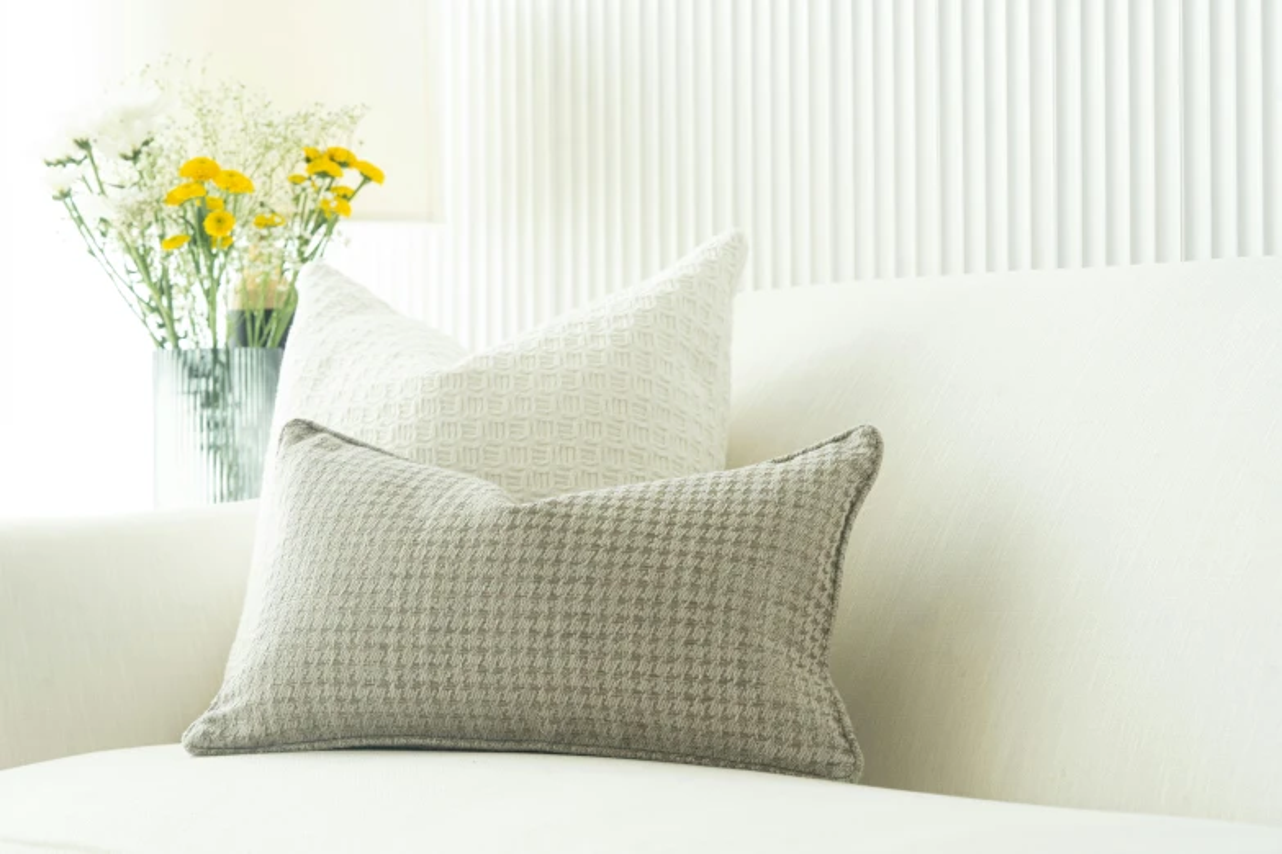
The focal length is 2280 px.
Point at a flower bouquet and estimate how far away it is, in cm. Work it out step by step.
Location: (210, 251)
Edges: (203, 74), (216, 499)
Size in the image = sqrt((216 - 203)**2 + (499 - 74)**2) = 425 px
Physical size ~ 46.8 cm
Distance from the camera = focal length * physical size / size in the image = 2280 * 46.8 / 425 = 251.1 cm
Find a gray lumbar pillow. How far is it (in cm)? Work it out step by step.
Location: (547, 612)
Edges: (243, 617), (832, 607)
Size in the image = sqrt((832 - 243)**2 + (617 - 607)**2) = 589 px
Physical size ~ 42.9 cm
Distance from the camera = focal length * physical size / size in the image = 2280 * 42.9 / 589 = 166.1 cm
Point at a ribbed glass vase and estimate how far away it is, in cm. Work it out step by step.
Location: (212, 422)
Edges: (190, 506), (231, 347)
Size in the image = sqrt((231 - 190)**2 + (506 - 347)**2) = 164 px
Physical size ~ 17.7 cm
Distance from the camera = focal length * physical size / size in the image = 2280 * 17.7 / 164 = 246.1 cm
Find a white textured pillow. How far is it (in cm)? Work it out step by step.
Location: (528, 383)
Edges: (282, 386), (727, 380)
Size in the image = sqrt((727 - 282)**2 + (386 - 380)**2) = 445 px
Physical size ~ 35.9 cm
Distance from the camera = focal length * physical size / size in the image = 2280 * 35.9 / 445 = 183.9 cm
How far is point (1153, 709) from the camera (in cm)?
160.6
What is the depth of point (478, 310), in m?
2.981
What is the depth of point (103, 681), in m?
1.869
